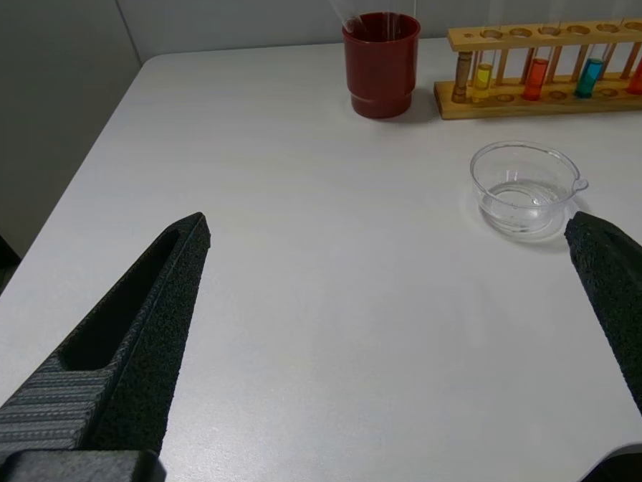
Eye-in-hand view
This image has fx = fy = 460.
closer to viewer the container seen at (524, 187) vs the surface at (42, 59) = the container seen at (524, 187)
the surface at (254, 478) distance from viewpoint = 26.6 centimeters
the surface at (328, 239)/the surface at (616, 310) closer to camera = the surface at (616, 310)
the surface at (175, 475) distance from viewpoint = 27.3 centimeters
the surface at (266, 322) z distance from camera = 34.2 centimeters
camera range to the surface at (40, 82) = 74.8 centimeters
